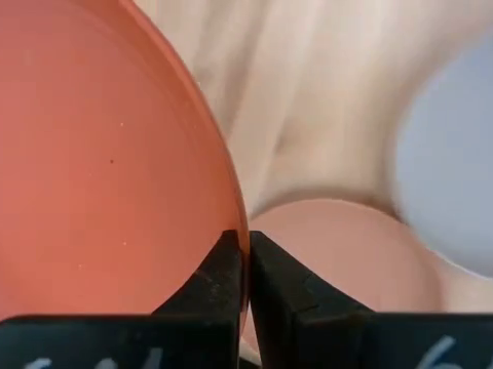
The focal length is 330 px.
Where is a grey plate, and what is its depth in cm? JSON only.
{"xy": [479, 154], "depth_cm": 25.1}
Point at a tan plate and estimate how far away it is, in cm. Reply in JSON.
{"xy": [339, 268], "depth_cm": 30.9}
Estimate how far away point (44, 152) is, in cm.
14.2
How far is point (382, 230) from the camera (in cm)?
28.8
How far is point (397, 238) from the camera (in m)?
0.29
